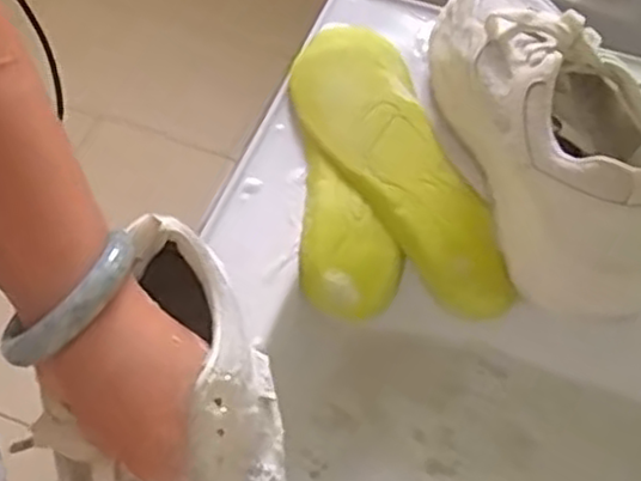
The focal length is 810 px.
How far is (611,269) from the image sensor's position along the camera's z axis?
0.429 m

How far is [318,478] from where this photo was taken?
49.5 centimetres

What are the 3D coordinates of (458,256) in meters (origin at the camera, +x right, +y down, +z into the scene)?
(0.085, 0.009, 0.495)

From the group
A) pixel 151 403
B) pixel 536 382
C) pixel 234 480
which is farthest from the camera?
pixel 536 382

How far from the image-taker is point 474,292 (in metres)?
0.492

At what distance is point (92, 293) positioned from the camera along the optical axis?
32.9 centimetres

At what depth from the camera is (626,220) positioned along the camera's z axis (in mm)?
408

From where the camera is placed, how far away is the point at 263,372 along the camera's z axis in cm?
37.5

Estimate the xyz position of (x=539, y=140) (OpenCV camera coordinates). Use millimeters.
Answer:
(119, -55, 435)

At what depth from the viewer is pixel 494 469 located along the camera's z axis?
0.500 metres

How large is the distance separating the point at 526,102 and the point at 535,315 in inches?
6.65

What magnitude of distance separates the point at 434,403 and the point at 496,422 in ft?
0.133

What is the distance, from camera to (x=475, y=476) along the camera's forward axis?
0.497m

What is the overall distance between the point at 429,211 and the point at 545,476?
17.6 cm

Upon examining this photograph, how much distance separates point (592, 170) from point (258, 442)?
0.212m

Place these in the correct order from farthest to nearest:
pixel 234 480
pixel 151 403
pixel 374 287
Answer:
1. pixel 374 287
2. pixel 234 480
3. pixel 151 403

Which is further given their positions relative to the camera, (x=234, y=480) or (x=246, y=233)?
(x=246, y=233)

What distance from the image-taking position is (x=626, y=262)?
16.64 inches

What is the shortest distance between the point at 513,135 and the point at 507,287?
0.312 feet

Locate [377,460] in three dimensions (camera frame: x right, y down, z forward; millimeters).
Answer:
(35, 133, 501)

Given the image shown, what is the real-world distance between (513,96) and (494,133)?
0.029 m

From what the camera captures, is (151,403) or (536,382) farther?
(536,382)
